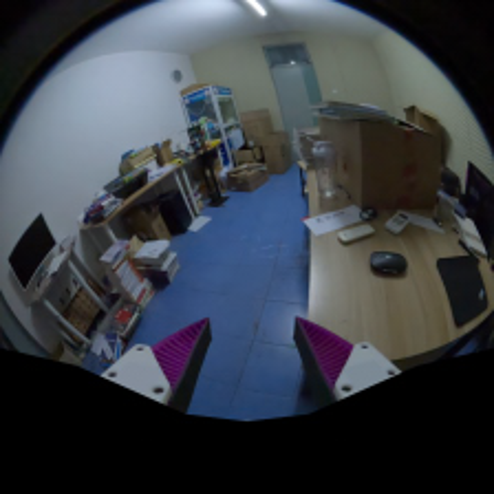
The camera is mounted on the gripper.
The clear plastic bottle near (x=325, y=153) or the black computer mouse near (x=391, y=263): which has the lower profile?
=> black computer mouse
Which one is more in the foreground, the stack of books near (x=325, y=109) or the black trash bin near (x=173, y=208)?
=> stack of books
